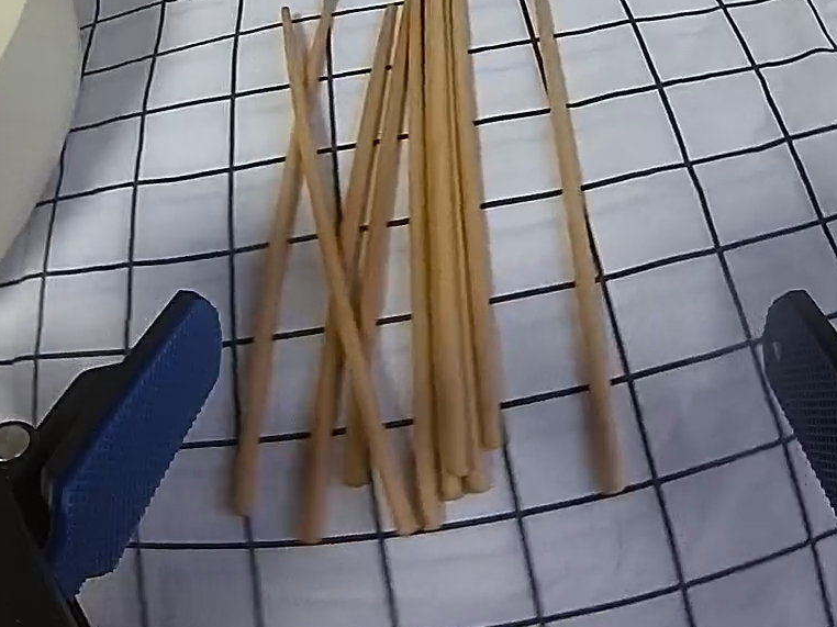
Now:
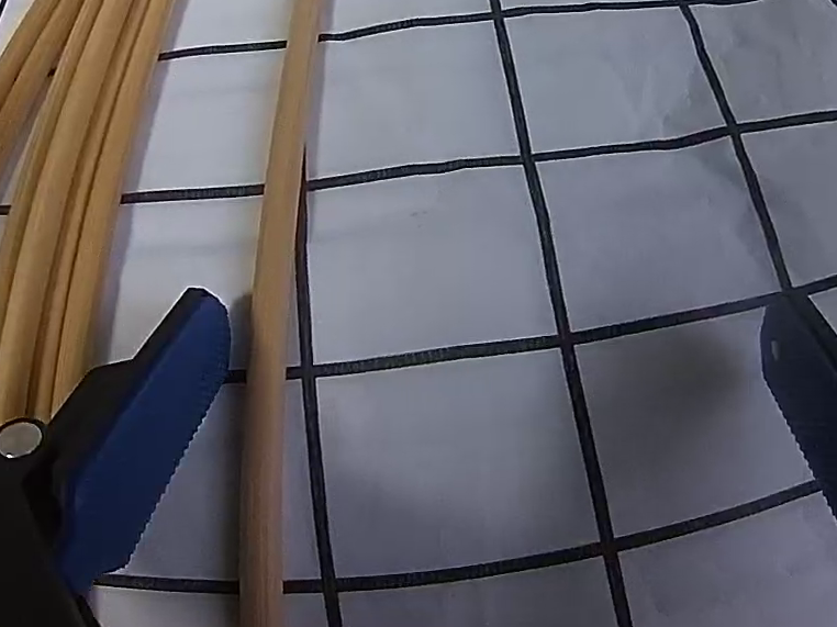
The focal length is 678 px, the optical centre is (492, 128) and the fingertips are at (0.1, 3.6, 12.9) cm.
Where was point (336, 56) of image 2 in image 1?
[578, 116]
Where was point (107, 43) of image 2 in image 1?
[438, 118]
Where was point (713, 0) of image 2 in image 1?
[772, 63]
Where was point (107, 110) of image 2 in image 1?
[456, 160]
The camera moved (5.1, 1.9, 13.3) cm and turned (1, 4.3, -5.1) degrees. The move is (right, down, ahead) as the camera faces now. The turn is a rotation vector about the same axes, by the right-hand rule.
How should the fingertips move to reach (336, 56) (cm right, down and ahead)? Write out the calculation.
In image 1: (578, 116)
Lens distortion: small
With the camera's turn undone = (578, 116) rotated by (-1, -4.3, 5.1) degrees = (527, 133)
Disparity in x = 527 - 336 = 191 px
Pixels from centre = 527 - 492 = 35 px
Depth = (focal length * move right - pixels from centre * move ahead) / disparity = (678 * 5.1 - 35 * 13.3) / 191 = (3457.8 - 465.5) / 191 = 2992.3 / 191 = 15.7 cm
Right of the camera = (x - centre x) * depth / focal length = (336 - 492) * 15.7 / 678 = -3.6 cm
Down from the camera = (y - centre y) * depth / focal length = (56 - 128) * 15.7 / 678 = -1.7 cm
Offset = (right, down, depth) - fingertips = (-3.6, -1.7, 15.7) - (0.1, 3.6, 12.9) = (-3.7, -5.3, 2.8) cm
Between the fingers? no
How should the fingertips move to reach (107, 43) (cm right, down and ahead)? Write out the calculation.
In image 1: (438, 118)
Lens distortion: too large to triangulate
Depth ≈ 14.6 cm
Right of the camera ≈ -9.5 cm
Down from the camera ≈ -2.1 cm
Offset = (right, down, depth) - fingertips = (-9.5, -2.1, 14.6) - (0.1, 3.6, 12.9) = (-9.6, -5.7, 1.7) cm
Between the fingers? no
